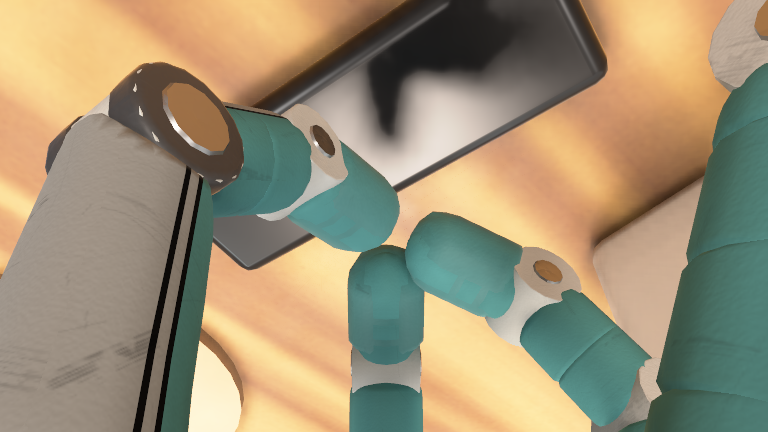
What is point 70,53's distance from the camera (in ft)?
0.57

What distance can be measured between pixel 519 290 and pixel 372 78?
0.244ft

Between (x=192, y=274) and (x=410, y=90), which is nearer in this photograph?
(x=192, y=274)

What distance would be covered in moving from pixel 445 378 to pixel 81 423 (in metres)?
0.24

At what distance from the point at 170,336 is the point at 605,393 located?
8.7 cm

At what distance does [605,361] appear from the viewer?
4.44 inches

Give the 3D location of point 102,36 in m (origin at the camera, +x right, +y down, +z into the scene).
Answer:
(-0.081, -0.052, 0.169)

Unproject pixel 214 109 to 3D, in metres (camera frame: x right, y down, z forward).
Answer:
(-0.023, -0.014, 0.078)

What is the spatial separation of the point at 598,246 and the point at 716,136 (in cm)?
15.8

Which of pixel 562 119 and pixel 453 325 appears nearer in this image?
pixel 562 119

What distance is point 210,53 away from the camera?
0.17m

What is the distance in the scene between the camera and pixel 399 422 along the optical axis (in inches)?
5.30

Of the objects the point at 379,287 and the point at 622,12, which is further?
the point at 622,12

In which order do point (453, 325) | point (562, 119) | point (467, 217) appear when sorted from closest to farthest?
point (562, 119) < point (467, 217) < point (453, 325)

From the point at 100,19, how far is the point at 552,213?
15.5 centimetres

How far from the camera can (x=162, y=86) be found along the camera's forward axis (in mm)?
72

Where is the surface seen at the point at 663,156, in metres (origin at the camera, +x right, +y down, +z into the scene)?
(0.091, -0.019, 0.192)

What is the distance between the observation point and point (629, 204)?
0.669ft

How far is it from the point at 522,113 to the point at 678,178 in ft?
0.22

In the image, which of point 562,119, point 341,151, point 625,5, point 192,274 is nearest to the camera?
point 192,274

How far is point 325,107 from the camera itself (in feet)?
0.56

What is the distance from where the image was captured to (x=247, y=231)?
0.20m

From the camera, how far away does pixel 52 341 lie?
47 millimetres
